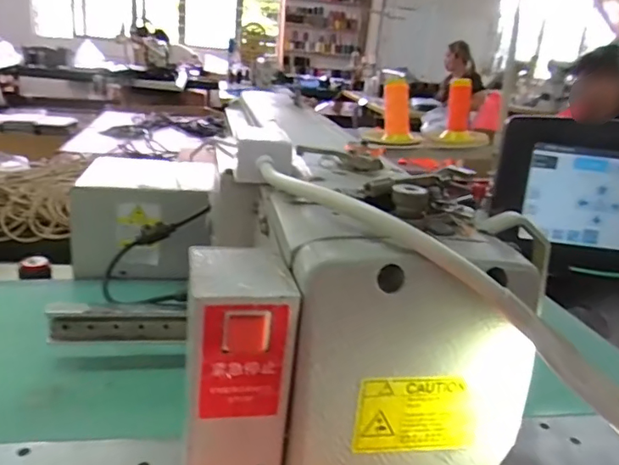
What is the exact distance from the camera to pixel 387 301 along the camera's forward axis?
0.226 metres

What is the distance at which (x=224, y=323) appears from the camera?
21.5 cm

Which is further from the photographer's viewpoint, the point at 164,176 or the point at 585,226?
the point at 164,176

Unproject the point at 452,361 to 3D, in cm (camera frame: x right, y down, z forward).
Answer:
(6.4, 5.8, 23.9)

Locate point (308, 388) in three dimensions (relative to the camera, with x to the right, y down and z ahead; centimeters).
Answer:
(-0.1, 6.6, 22.7)

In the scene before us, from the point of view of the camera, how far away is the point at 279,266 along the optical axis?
0.239 metres

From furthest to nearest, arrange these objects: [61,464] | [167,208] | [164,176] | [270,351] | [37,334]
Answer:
1. [164,176]
2. [167,208]
3. [37,334]
4. [61,464]
5. [270,351]

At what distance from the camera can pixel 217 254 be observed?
0.802 feet

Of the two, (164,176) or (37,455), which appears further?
(164,176)

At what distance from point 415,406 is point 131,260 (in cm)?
57.4

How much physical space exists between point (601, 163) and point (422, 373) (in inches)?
13.04

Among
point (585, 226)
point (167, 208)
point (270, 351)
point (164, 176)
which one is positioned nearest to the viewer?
point (270, 351)

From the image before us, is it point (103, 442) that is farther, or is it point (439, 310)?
point (103, 442)

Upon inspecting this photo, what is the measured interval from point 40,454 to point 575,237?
49.0 centimetres

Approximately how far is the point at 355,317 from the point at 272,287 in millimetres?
37

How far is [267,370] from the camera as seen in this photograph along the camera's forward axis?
0.740 feet

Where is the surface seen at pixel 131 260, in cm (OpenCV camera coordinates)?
(-24.5, 3.8, 73.2)

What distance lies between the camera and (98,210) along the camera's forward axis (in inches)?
27.62

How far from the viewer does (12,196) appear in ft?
3.423

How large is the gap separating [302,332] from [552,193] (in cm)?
34.1

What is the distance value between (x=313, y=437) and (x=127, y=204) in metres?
0.548

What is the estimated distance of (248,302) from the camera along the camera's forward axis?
21.2 cm

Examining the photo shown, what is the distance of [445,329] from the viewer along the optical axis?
0.234 m
